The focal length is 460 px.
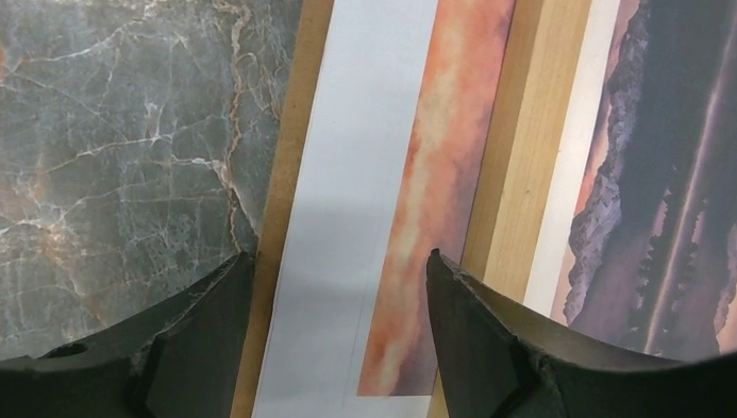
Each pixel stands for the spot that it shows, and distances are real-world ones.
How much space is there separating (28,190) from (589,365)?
0.142 meters

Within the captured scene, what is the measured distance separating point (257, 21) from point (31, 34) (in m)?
0.062

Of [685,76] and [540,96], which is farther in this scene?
[685,76]

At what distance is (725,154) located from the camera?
237mm

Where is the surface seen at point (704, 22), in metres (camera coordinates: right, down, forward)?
(0.151, -0.084, 0.216)

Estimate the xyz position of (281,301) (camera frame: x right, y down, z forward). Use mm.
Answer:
(-30, 32, 157)

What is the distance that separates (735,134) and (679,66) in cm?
5.6

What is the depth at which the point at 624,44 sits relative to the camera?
0.651 feet

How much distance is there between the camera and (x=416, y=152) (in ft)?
0.549

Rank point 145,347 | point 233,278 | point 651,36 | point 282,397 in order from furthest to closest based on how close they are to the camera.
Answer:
1. point 651,36
2. point 282,397
3. point 233,278
4. point 145,347

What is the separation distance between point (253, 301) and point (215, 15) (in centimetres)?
9.2

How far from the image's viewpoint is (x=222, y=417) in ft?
0.369

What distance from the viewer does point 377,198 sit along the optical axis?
164 millimetres

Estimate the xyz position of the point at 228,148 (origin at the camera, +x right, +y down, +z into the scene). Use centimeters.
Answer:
(-4.5, -1.9, 14.4)

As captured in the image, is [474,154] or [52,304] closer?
[52,304]

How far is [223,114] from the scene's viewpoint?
14.2cm

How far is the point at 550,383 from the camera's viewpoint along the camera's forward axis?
0.063 meters

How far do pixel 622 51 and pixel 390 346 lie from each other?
15.5 cm

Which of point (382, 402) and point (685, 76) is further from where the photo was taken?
point (685, 76)

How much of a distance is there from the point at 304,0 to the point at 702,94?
0.632 feet

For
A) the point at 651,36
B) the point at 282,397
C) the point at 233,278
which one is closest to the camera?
the point at 233,278

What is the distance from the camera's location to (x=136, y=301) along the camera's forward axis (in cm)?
14.0

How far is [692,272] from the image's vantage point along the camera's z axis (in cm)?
24.2
